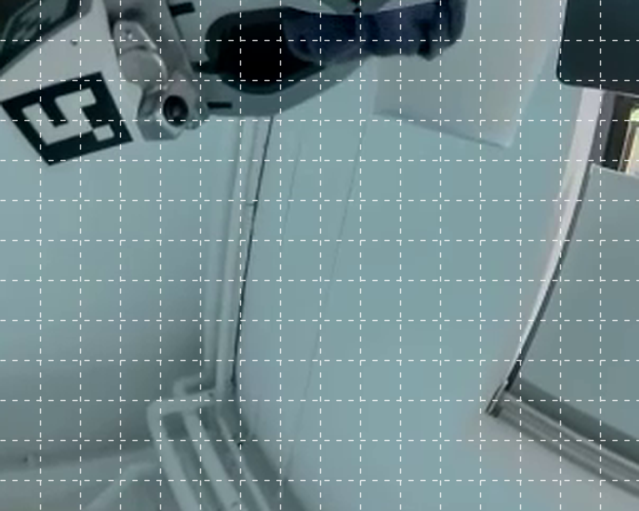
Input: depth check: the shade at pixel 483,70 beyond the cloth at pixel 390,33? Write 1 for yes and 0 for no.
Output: 1
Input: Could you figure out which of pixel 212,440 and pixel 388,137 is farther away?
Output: Pixel 212,440.
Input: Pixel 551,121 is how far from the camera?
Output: About 44.7 cm.
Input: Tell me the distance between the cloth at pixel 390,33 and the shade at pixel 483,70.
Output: About 11.4 cm.
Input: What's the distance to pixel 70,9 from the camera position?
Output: About 9.1 cm.
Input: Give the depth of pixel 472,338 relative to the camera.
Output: About 67.1 cm.
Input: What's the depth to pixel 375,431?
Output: About 95.8 cm.
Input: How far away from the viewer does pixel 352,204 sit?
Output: About 87.8 cm.
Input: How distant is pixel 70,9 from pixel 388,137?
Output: About 73.9 cm.
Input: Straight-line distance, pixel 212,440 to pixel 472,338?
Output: About 151.0 cm.
